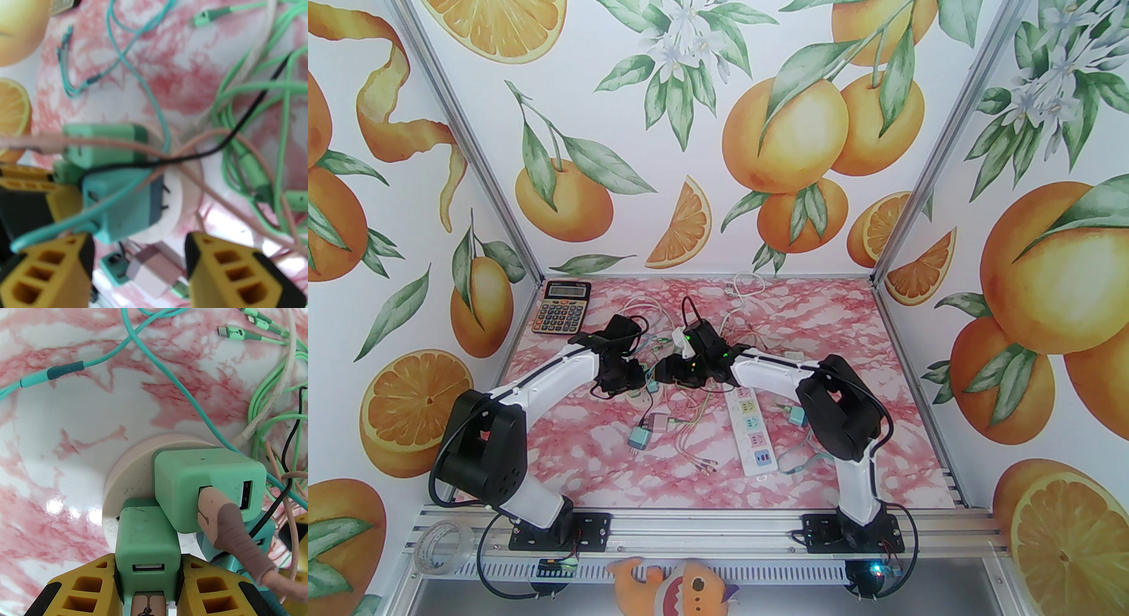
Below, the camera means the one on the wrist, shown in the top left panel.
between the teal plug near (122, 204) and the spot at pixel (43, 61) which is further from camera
The spot at pixel (43, 61)
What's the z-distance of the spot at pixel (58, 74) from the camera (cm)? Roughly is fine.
About 29 cm
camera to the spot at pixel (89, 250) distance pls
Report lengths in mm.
About 84 mm
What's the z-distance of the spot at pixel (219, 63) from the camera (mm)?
About 124 mm
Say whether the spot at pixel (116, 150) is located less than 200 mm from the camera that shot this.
Yes
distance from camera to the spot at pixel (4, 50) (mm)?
About 333 mm
